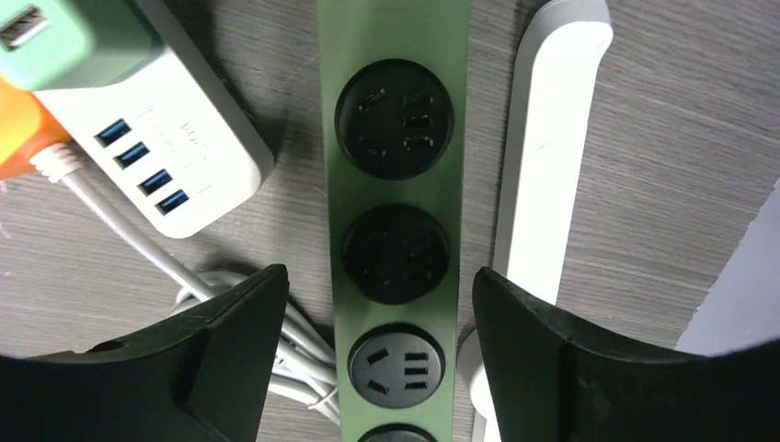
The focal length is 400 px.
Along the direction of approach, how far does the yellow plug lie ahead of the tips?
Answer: About 3.3 centimeters
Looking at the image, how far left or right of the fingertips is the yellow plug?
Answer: Left by 12.1 centimeters
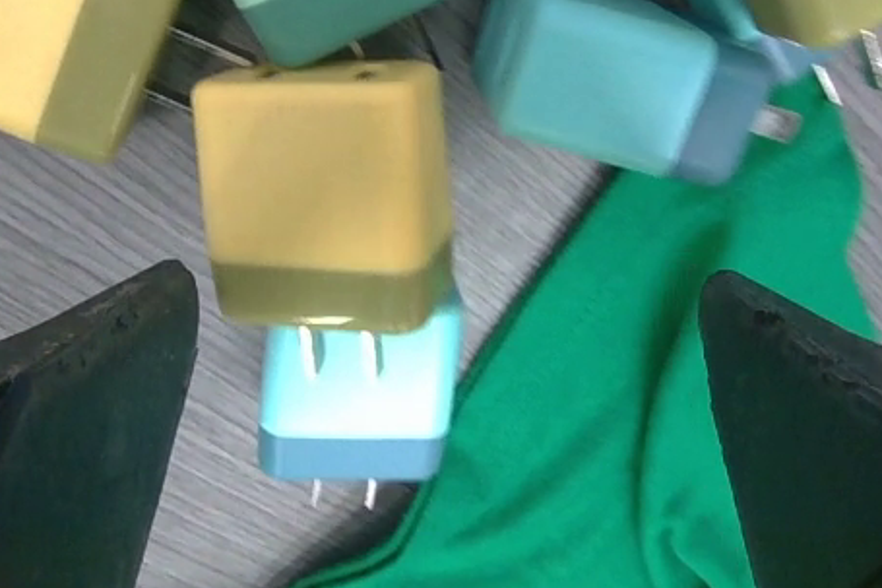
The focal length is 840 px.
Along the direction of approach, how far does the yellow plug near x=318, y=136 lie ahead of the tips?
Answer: About 1.0 centimeters
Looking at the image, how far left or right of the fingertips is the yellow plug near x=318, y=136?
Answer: Left by 2.0 centimeters
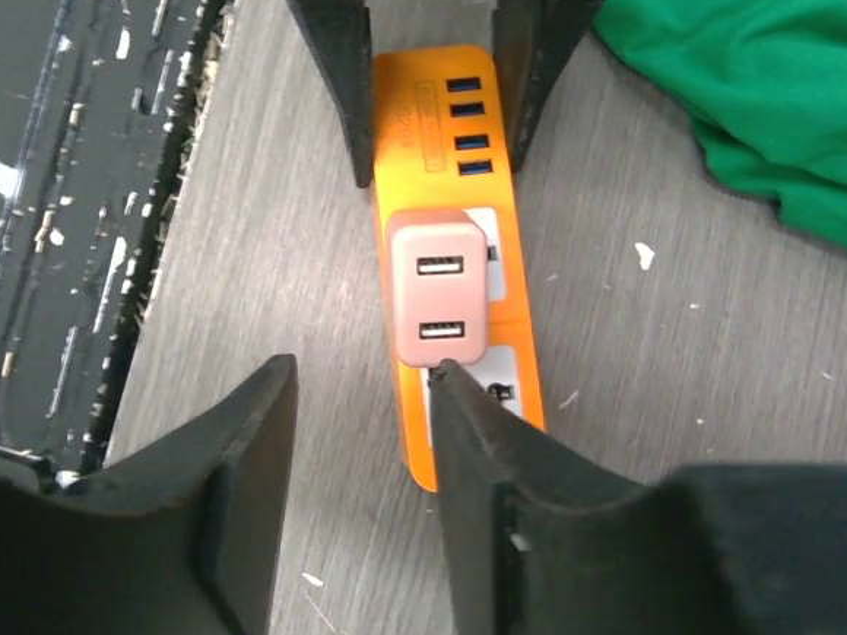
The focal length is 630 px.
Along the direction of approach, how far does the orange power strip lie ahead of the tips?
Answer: About 10.1 centimeters
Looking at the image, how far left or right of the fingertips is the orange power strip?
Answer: Right by 2.8 centimeters
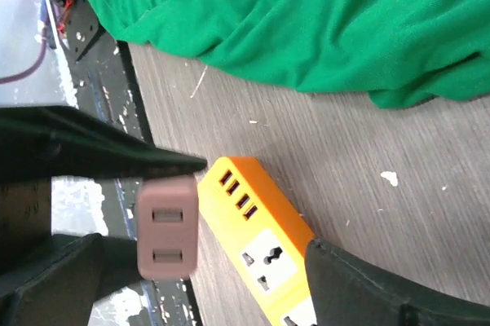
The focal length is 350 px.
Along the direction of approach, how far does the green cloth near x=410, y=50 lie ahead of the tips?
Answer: About 6.6 centimeters
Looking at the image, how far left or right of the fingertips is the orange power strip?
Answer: Right by 3.9 centimeters
